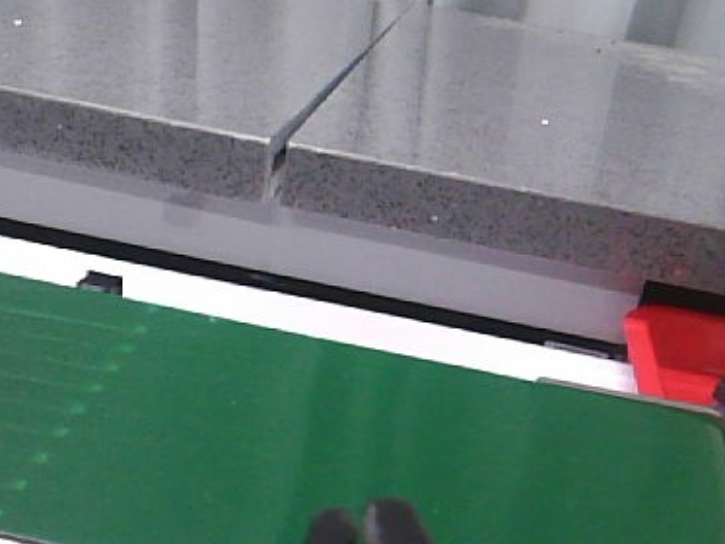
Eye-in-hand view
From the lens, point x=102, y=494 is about 28.7 cm away.
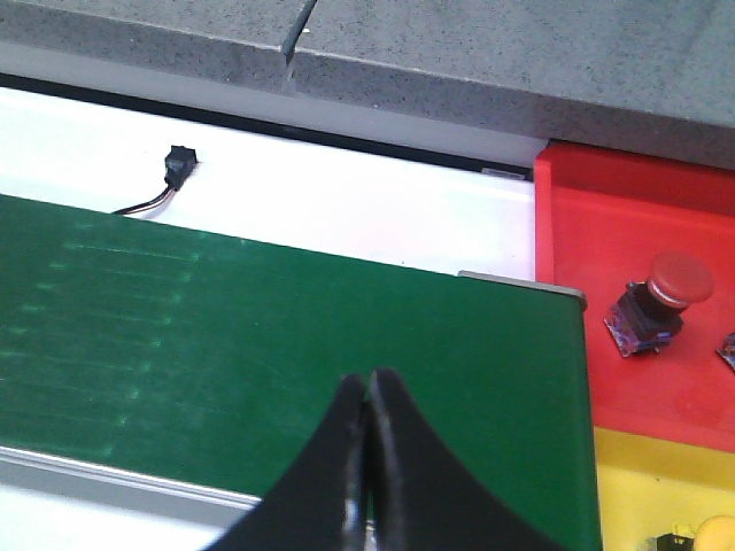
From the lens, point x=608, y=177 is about 47.9 cm away.
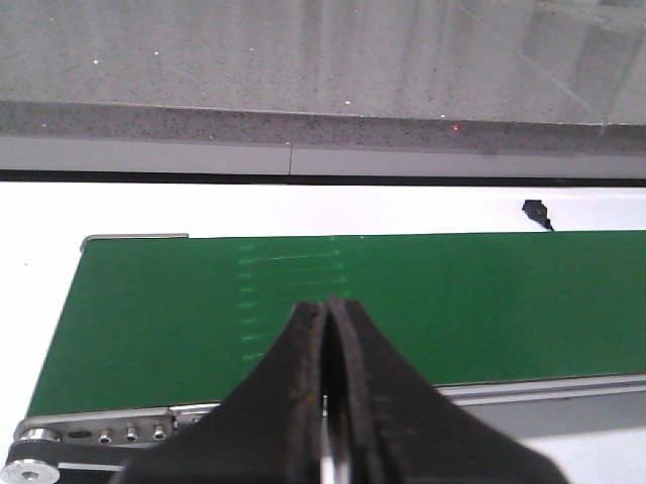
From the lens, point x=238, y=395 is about 7.2 cm away.
